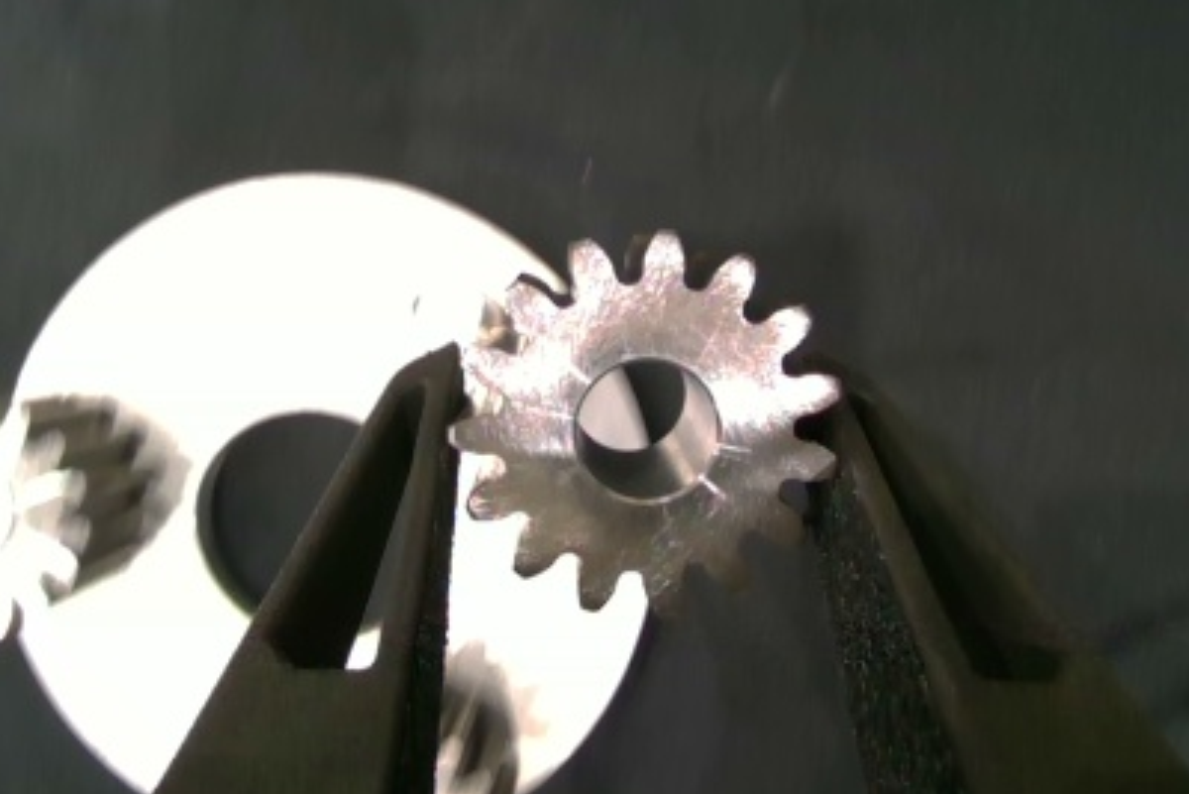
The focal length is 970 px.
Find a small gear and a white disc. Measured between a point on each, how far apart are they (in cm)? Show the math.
Small gear: pixel (643, 498), depth ≈ 10.3 cm
White disc: pixel (254, 310), depth ≈ 19.4 cm
Gap in the image plane ≈ 7.5 cm
Depth gap = 19.4 - 10.3 = 9.1 cm
Total distance = √(gap in the image plane² + depth gap²) = √(7.5² + 9.1²) = 11.8 cm
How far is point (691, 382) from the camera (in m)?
0.11
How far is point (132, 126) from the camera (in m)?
0.20
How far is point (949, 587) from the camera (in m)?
0.09
